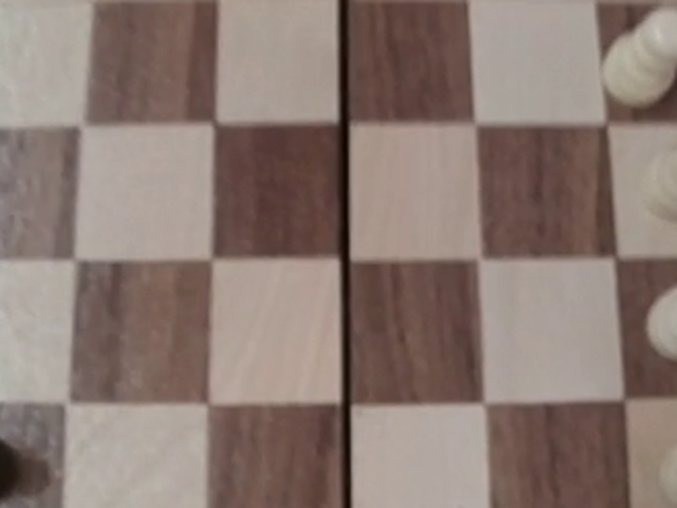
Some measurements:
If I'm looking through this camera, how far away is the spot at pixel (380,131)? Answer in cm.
Maybe 23.0 cm.
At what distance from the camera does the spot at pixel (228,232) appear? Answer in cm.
Estimated at 22.6 cm.
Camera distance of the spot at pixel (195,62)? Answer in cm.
I'd say 23.4 cm.
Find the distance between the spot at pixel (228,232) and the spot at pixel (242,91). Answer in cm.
It's about 3.2 cm.
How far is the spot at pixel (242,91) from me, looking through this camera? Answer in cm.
Maybe 23.2 cm.
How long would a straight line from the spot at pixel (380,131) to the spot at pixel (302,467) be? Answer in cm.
It comes to 7.4 cm.
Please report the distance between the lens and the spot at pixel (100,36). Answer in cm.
Estimated at 23.6 cm.
